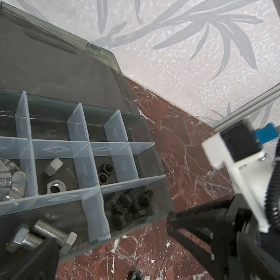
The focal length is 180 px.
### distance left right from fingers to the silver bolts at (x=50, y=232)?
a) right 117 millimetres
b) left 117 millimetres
b

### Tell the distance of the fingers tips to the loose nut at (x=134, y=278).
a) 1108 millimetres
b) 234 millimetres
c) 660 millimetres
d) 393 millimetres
b

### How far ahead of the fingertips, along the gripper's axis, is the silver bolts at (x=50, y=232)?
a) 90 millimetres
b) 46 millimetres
a

